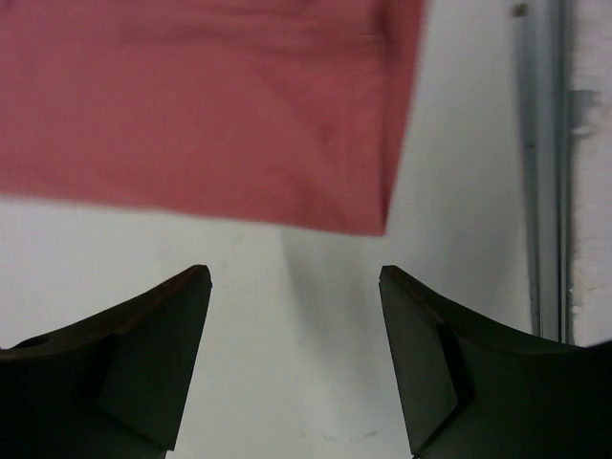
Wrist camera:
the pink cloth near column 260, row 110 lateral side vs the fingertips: left
